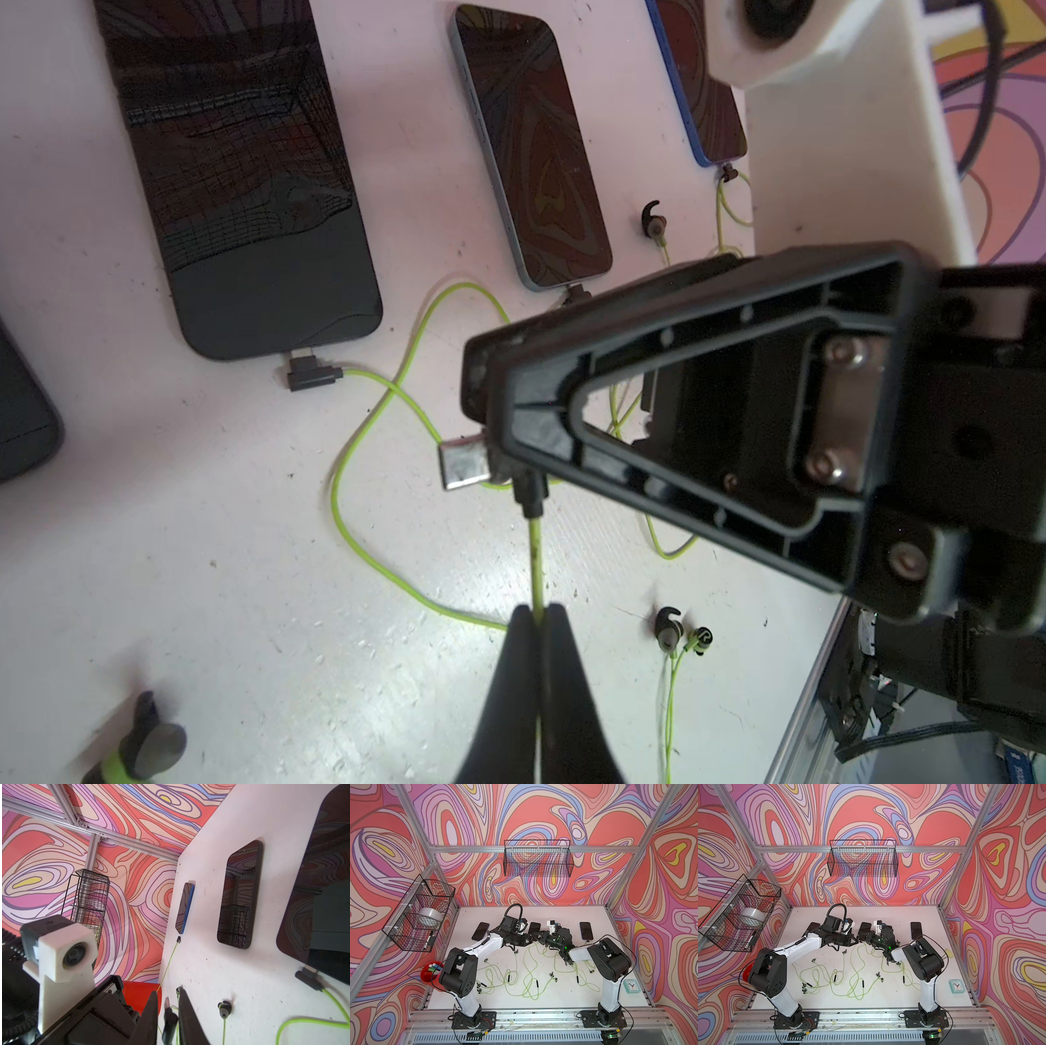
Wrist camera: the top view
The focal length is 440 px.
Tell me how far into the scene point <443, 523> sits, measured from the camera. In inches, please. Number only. 8.1
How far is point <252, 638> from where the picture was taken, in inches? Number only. 6.4
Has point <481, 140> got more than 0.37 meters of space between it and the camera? No.
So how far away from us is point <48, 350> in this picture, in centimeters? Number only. 14.1
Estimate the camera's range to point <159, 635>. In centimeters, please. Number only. 14.9
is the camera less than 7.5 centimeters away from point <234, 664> No.
